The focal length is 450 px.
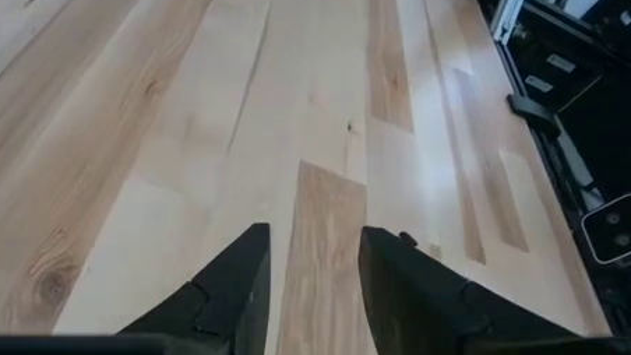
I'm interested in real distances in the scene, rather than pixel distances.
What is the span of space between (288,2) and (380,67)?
9.9 centimetres

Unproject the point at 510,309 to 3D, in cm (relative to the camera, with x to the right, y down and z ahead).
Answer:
(2.8, 1.9, 6.9)

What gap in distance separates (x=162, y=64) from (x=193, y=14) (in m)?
0.07

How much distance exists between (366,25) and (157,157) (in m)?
0.28

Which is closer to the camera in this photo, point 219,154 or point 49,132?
point 49,132

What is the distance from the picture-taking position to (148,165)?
221 mm

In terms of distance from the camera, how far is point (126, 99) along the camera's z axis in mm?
239

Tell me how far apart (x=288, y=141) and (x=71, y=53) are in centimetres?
13.4

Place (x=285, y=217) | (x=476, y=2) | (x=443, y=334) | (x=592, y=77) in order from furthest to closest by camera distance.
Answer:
(x=592, y=77) → (x=476, y=2) → (x=285, y=217) → (x=443, y=334)

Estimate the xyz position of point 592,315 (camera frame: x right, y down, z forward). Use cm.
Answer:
(18.3, 9.1, 31.7)

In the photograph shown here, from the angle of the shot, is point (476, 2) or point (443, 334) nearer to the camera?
point (443, 334)

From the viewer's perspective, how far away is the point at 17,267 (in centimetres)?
16.4

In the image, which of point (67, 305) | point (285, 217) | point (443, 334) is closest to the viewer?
point (443, 334)

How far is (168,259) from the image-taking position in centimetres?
19.6

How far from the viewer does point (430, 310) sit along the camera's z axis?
0.07m

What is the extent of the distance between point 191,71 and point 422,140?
179 mm

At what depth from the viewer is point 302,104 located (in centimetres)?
31.0

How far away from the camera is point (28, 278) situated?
16.4 cm

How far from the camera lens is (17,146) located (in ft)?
0.63

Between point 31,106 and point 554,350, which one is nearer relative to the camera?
point 554,350

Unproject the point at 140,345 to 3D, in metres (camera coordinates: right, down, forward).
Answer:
(-0.014, 0.013, 0.034)

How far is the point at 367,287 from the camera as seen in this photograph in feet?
0.33

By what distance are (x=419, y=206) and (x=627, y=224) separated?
0.15m
